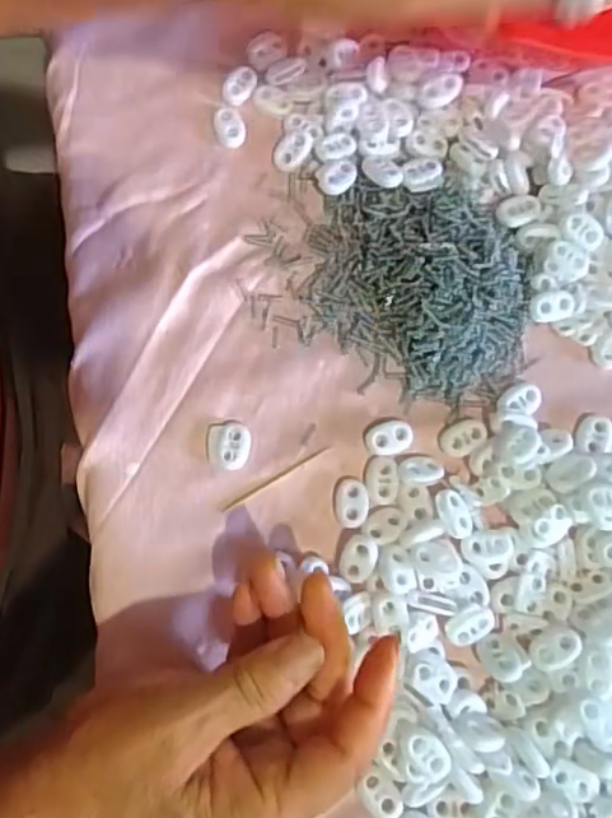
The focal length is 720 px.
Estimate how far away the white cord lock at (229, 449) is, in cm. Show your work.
Edges: (229, 420), (229, 470)
True size ≈ 2.4 cm
Size in pixels = 470 - 420 = 50 px
Depth = focal length * true size / size in pixels = 720 * 2.4 / 50 = 34.6 cm
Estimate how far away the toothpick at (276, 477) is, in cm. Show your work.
Edges: (223, 511), (329, 447)
True size ≈ 5.8 cm
Size in pixels = sqrt((329 - 223)^2 + (511 - 447)^2) = 124 px
Depth = focal length * true size / size in pixels = 720 * 5.8 / 124 = 33.7 cm
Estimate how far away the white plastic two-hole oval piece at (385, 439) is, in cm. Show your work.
Edges: (363, 437), (414, 437)
True size ≈ 2.4 cm
Size in pixels = 414 - 363 = 51 px
Depth = focal length * true size / size in pixels = 720 * 2.4 / 51 = 33.9 cm
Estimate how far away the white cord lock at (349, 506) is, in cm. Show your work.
Edges: (351, 477), (351, 528)
True size ≈ 2.4 cm
Size in pixels = 528 - 477 = 51 px
Depth = focal length * true size / size in pixels = 720 * 2.4 / 51 = 33.9 cm
